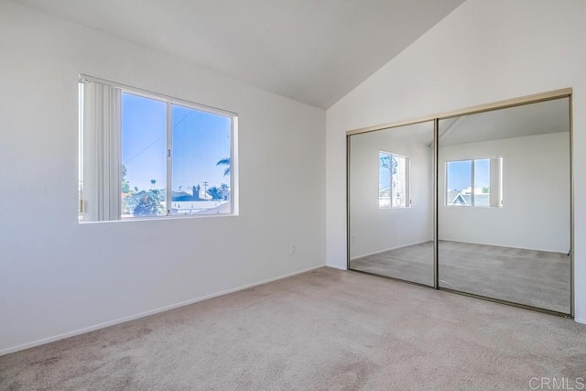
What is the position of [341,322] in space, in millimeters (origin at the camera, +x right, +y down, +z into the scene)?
(433, 1146, 2545)

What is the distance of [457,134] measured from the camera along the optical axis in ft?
12.9

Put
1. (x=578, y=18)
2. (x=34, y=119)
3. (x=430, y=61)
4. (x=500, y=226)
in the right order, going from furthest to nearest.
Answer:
(x=500, y=226)
(x=430, y=61)
(x=578, y=18)
(x=34, y=119)

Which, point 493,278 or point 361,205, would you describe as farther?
point 361,205

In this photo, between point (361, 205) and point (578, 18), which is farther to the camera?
point (361, 205)

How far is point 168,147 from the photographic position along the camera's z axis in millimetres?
2930

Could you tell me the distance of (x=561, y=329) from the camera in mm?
2396

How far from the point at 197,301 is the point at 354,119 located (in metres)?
3.27

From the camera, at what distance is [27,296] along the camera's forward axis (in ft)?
6.95

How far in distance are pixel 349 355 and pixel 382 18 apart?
3.27 meters

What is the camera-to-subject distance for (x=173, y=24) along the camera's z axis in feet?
8.21

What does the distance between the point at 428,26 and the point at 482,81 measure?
3.25 feet

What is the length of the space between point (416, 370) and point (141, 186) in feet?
9.01

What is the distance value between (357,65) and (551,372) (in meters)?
3.54

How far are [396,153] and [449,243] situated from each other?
164cm

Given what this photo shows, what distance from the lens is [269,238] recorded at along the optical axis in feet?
12.5

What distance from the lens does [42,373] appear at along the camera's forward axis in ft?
5.94

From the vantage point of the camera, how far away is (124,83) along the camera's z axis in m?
2.58

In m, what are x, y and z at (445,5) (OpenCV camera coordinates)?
(1.73, -2.15, 3.21)

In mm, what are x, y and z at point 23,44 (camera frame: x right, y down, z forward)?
(-2000, -1121, 2096)

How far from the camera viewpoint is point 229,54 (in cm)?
300

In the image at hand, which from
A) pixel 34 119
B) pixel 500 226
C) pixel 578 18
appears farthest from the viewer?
pixel 500 226

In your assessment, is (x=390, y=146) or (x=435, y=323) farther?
(x=390, y=146)
